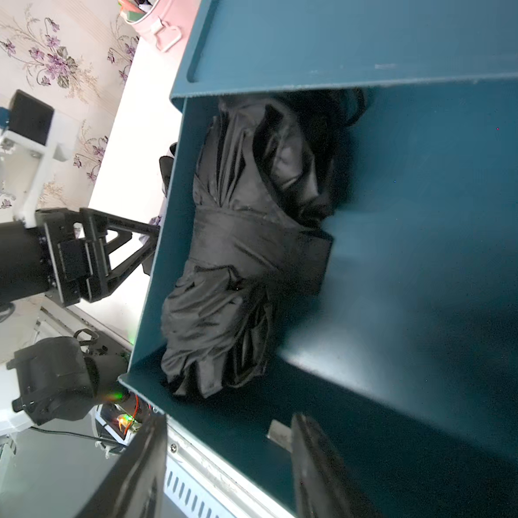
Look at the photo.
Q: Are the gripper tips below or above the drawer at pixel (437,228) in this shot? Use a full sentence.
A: The gripper tips appear below the drawer at pixel (437,228) in the shot.
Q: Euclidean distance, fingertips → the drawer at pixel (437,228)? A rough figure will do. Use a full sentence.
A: The separation between the fingertips and the drawer at pixel (437,228) measures 124 mm.
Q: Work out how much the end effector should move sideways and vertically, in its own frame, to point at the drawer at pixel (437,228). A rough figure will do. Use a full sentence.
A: The alignment correction needed for the drawer at pixel (437,228) in the gripper's own frame is 97 mm right and 40 mm up.
